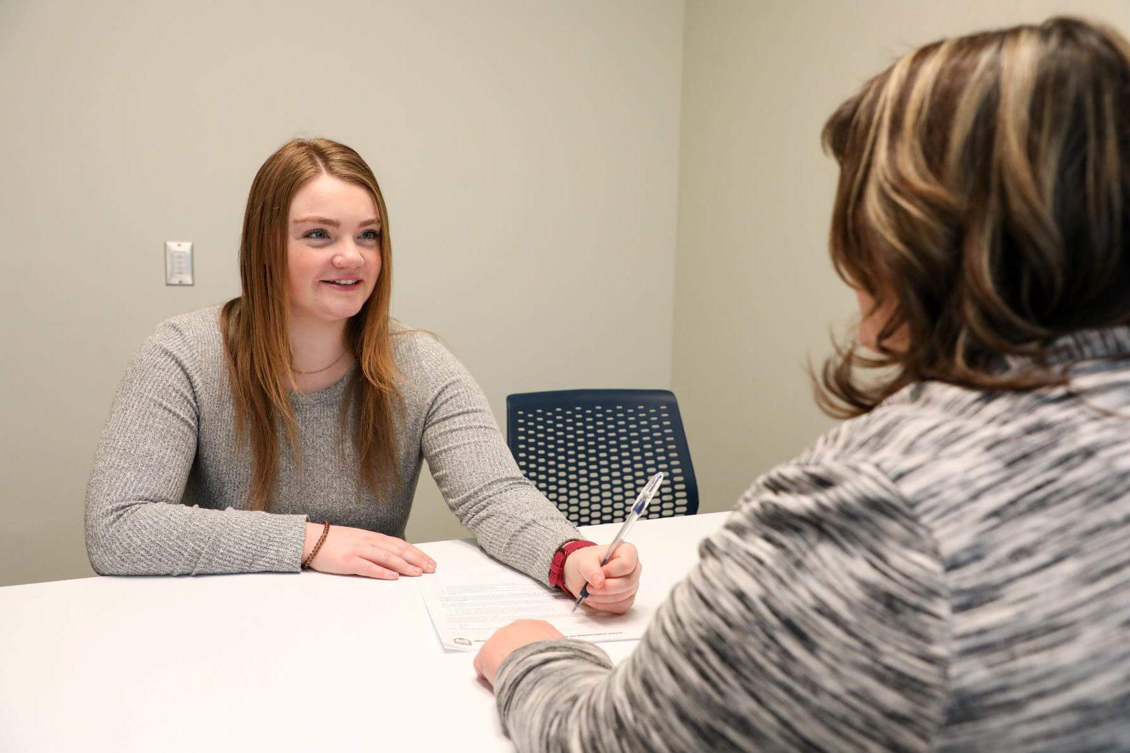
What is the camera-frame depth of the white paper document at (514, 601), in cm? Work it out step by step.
Edge pixels: (429, 615), (647, 609)
True size parallel to the image plane ≈ 29.1 cm
Apparent size = √((647 − 429)² + (615 − 609)²) = 218 px
Focal length ≈ 900 px
Depth = focal length × true size / apparent size = 900 × 29.1 / 218 = 120.1 cm
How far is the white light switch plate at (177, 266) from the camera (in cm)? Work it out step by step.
Edge pixels: (178, 241), (180, 286)
True size parallel to the image plane ≈ 12.7 cm
Apparent size = √((180 − 178)² + (286 − 241)²) = 45 px
Depth = focal length × true size / apparent size = 900 × 12.7 / 45 = 254.0 cm
